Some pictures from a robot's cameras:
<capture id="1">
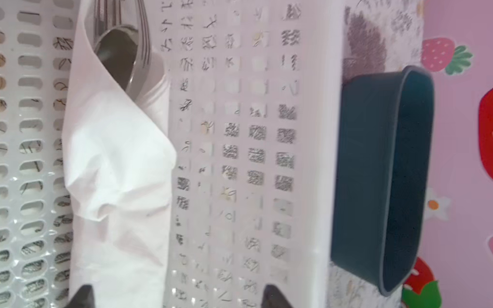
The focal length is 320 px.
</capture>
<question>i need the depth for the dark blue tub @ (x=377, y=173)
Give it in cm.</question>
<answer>~37.5 cm</answer>
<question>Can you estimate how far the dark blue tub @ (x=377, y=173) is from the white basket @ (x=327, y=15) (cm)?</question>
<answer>~26.9 cm</answer>
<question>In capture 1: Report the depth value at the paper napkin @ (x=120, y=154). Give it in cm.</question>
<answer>~14.7 cm</answer>
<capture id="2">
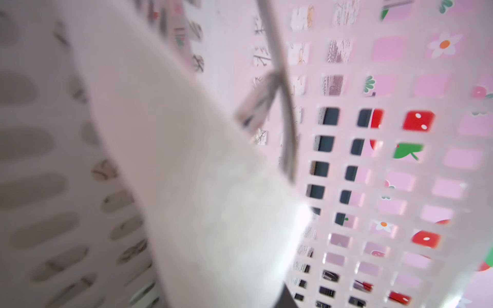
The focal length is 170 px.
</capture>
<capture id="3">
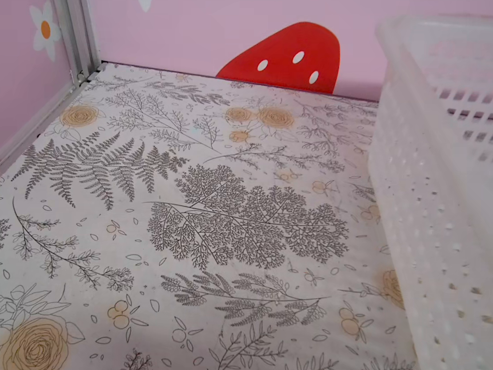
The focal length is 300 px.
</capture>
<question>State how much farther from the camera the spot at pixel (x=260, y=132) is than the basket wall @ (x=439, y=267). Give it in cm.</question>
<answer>~14.8 cm</answer>
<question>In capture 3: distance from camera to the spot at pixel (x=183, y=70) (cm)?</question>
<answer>~44.3 cm</answer>
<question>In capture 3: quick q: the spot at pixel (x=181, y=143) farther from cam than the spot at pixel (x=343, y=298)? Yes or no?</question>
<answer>yes</answer>
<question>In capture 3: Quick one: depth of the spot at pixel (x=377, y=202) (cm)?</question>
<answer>~27.2 cm</answer>
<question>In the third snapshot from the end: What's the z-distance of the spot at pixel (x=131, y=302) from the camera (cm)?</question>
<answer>~17.8 cm</answer>
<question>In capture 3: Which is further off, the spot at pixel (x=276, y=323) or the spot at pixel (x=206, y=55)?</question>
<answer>the spot at pixel (x=206, y=55)</answer>
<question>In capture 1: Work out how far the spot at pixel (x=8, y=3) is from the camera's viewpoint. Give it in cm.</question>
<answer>~12.3 cm</answer>
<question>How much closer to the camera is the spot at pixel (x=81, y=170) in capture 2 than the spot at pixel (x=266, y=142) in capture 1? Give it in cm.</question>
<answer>11.3 cm</answer>
